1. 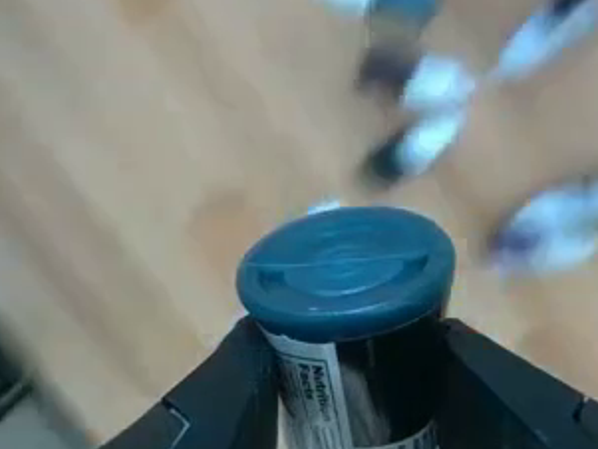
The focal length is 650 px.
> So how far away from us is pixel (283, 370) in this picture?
94 mm
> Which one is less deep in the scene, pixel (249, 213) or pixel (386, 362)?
pixel (386, 362)
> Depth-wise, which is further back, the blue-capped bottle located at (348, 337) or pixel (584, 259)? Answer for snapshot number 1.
pixel (584, 259)
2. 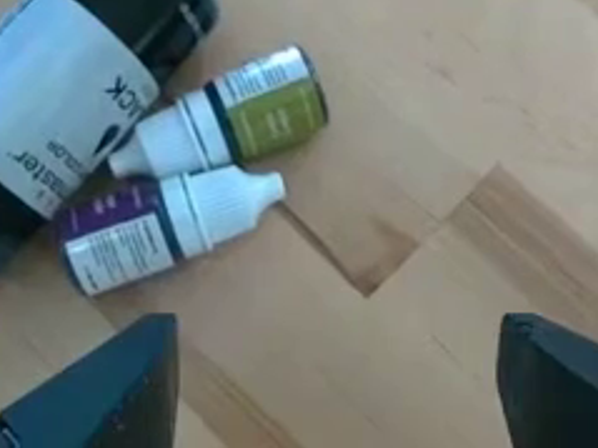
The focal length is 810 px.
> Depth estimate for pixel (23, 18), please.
160 mm
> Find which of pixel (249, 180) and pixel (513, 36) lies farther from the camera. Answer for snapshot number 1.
pixel (249, 180)
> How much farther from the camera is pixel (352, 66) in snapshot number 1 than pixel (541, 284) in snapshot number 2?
121 mm
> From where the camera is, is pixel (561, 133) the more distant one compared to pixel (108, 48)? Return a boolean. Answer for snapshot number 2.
true
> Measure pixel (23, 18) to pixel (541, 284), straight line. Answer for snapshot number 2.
122 mm
